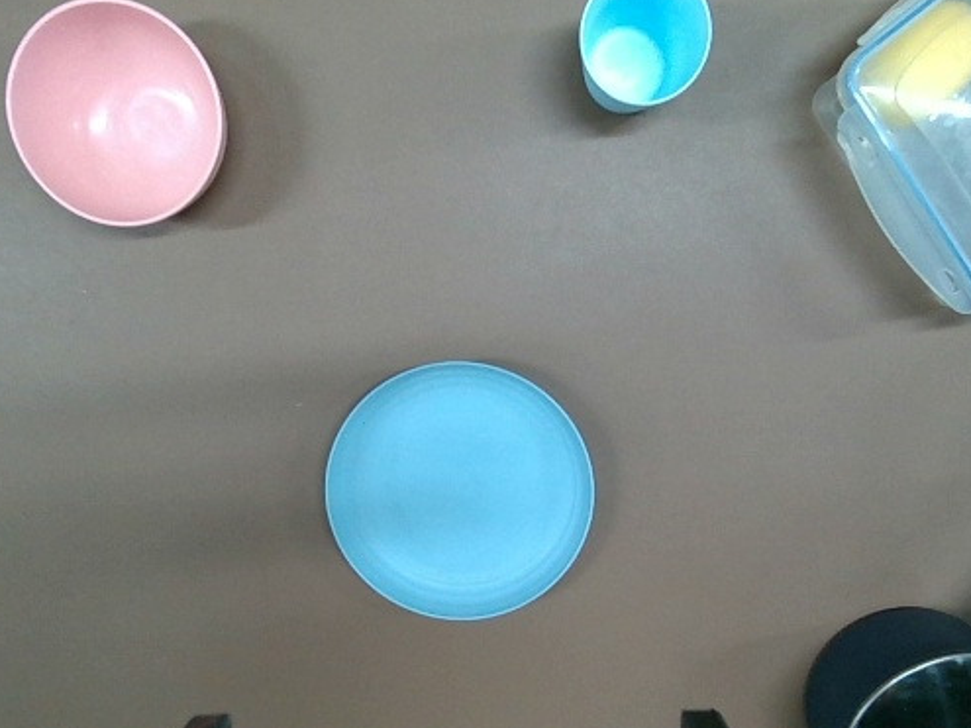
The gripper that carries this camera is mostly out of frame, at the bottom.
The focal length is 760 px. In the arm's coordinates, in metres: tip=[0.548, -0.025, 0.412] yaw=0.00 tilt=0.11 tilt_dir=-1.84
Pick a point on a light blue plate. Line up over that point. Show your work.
Light blue plate: pixel (459, 471)
Going straight down, the gripper lands at: (507, 402)
Error right in the image: about -0.037 m
Error up in the image: about -0.054 m
Image right, in the arm's axes = (cos(yaw), sin(yaw)) = (cos(0.00), sin(0.00)) = (1.000, 0.000)
Image up, in the arm's axes = (-sin(yaw), cos(yaw)) = (0.000, 1.000)
Move = error right * image right + error up * image up = -0.037 * (1.000, 0.000) + (-0.054) * (0.000, 1.000) = (-0.037, -0.054) m
New position = tip + move = (0.548, -0.025) + (-0.037, -0.054) = (0.511, -0.079) m
Distance to move = sqrt((-0.037)^2 + (-0.054)^2) = 0.065 m
Lined up before the move (within 0.02 m)? 0.065 >= 0.02, so no
